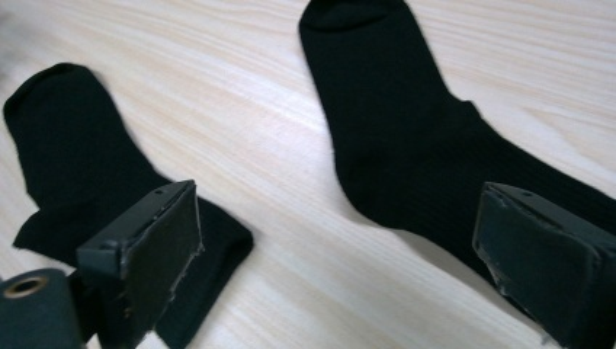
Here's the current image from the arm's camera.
**Less than 8.8cm from the camera: is that where the spot at pixel (567, 199) is? Return JSON.**
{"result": false}

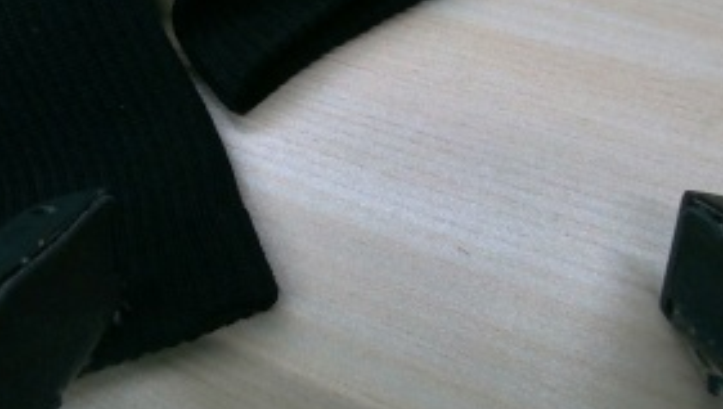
**Less than 27cm from the camera: is that where the spot at pixel (219, 140) is? Return JSON.**
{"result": true}

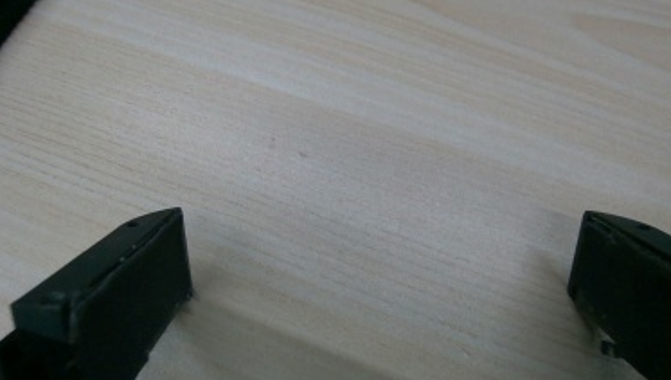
**Less than 4cm from the camera: is that where the spot at pixel (137, 253) is? Return JSON.**
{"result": false}

